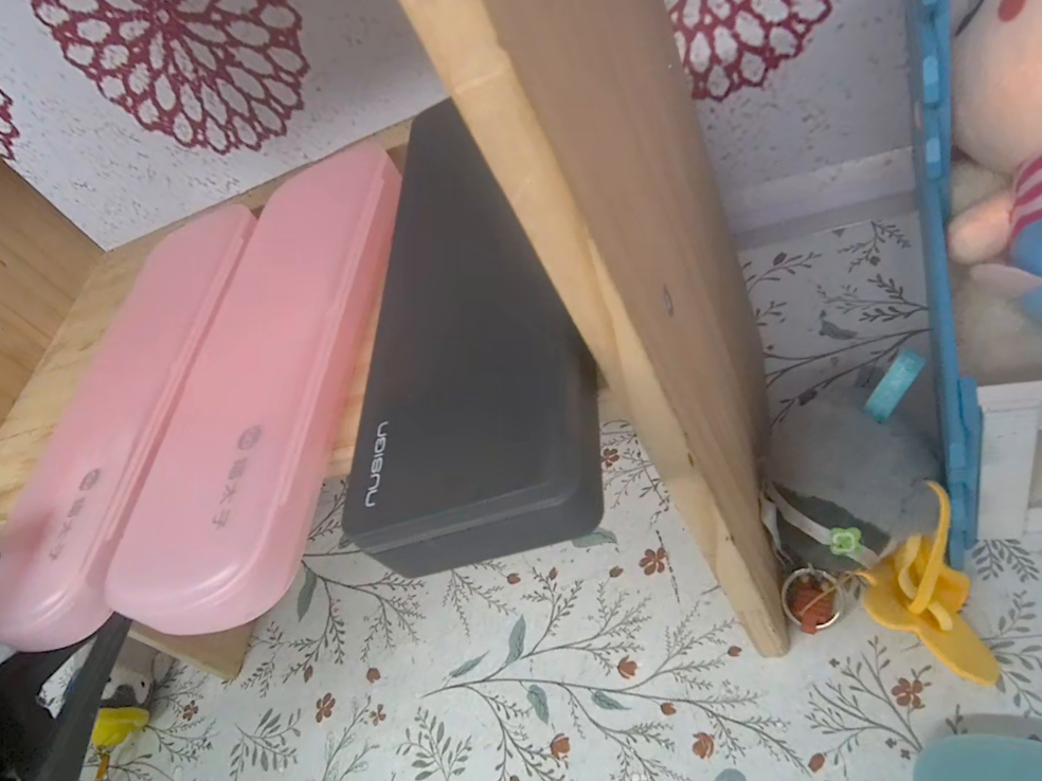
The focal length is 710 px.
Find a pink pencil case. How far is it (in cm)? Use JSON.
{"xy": [204, 565], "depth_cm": 22.3}
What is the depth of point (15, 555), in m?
0.279
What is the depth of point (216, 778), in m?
0.481
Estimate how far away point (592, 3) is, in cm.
19.3
